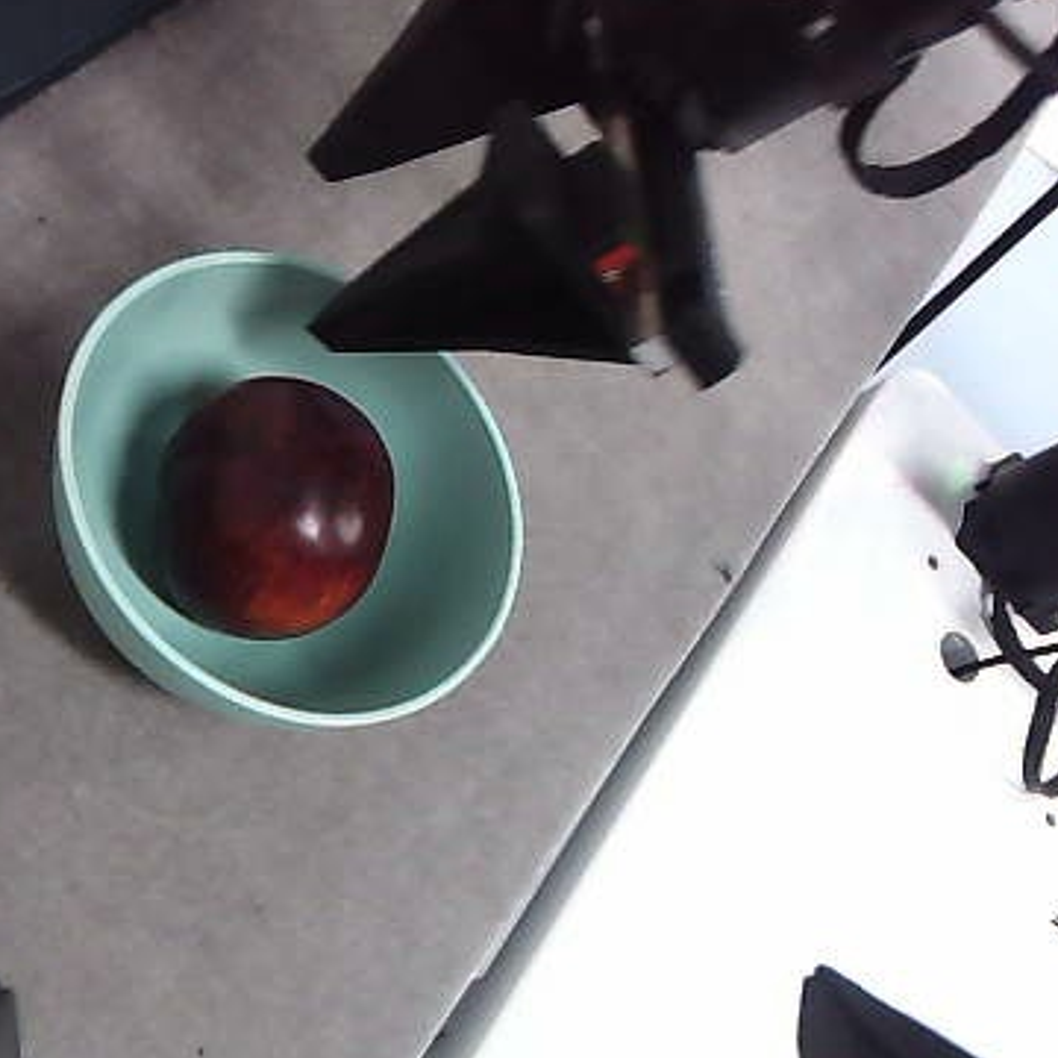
(1) will need to grip the plum @ (277, 474), how wide is it
A rough figure will do.
Solution: 5 cm
(2) Estimate the distance from the camera to the pale green bowl @ (204, 321). A rough figure will do.
Solution: 34 cm
